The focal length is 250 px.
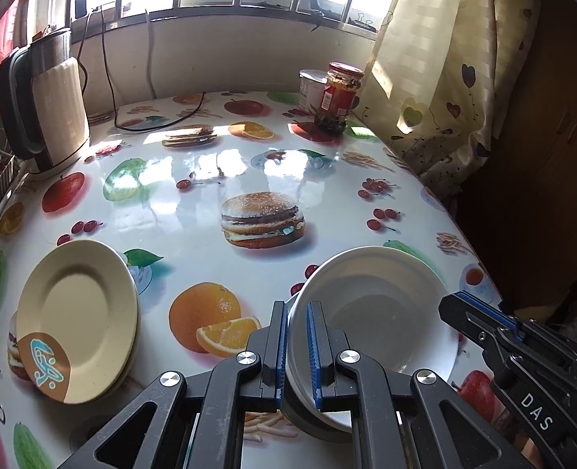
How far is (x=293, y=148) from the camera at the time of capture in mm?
384

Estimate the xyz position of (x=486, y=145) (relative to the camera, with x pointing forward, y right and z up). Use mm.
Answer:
(461, 508, 238)

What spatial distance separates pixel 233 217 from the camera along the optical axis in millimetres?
270

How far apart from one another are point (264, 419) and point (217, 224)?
0.196 meters

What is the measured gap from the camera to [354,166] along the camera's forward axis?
385mm

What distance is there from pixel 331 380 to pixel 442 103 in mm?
738

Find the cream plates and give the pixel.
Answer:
[78, 318]

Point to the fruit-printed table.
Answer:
[256, 169]

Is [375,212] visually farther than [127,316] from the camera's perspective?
Yes

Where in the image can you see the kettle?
(50, 104)

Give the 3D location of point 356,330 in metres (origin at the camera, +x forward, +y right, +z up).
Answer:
(0.145, 0.043, -0.061)

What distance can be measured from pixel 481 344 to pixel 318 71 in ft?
1.922

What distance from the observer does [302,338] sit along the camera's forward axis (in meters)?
0.119

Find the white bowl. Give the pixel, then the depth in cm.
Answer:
[377, 310], 14.9 cm

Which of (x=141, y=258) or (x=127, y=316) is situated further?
(x=141, y=258)

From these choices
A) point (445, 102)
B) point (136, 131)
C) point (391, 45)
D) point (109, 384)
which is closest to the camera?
point (109, 384)

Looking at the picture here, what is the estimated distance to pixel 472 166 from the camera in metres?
0.514

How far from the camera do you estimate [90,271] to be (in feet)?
0.551

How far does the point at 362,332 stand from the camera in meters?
0.145

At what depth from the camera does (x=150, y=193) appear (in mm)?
272

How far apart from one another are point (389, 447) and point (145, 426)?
67 mm
